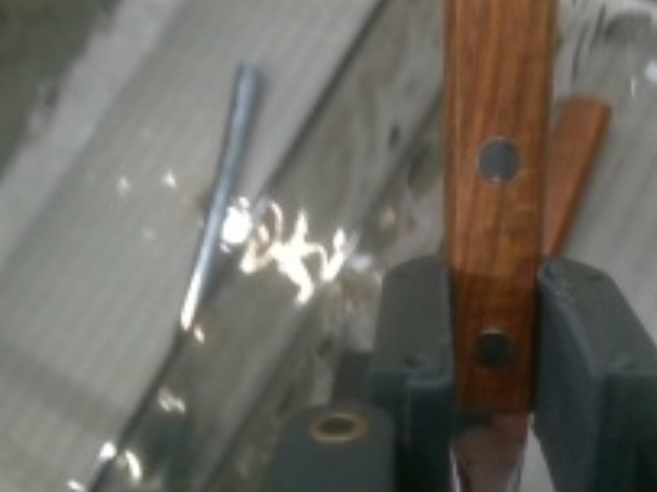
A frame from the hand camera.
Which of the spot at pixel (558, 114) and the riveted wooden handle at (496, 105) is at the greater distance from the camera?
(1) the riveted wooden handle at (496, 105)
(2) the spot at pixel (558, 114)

2

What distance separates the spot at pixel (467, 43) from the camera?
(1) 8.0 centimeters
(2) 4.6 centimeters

1

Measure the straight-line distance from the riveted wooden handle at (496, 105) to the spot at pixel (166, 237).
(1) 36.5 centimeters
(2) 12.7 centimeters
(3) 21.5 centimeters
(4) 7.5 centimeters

3

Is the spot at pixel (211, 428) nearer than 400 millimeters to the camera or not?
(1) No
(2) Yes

2

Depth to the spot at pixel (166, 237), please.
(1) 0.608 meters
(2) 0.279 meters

2

